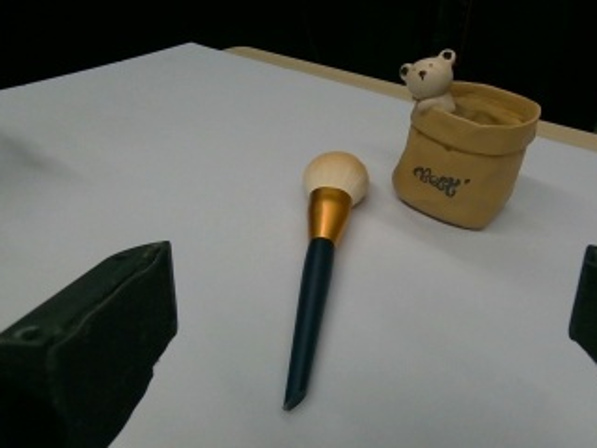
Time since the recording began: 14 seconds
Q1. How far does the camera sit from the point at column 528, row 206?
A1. 0.28 m.

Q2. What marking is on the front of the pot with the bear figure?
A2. It has dark, decorative lettering on its front.

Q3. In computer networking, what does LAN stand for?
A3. Local area network

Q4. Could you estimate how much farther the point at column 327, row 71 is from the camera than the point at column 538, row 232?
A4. 0.35 m.

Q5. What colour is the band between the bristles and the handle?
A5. Gold

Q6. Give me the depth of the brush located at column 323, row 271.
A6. 0.22 m.

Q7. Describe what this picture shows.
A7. A makeup brush lies on a white table near a small tan pot with a bear figure at its rim, with dark gripper jaws at the sides of the view.

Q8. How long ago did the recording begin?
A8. 14 seconds ago

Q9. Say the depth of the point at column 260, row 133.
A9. 0.40 m.

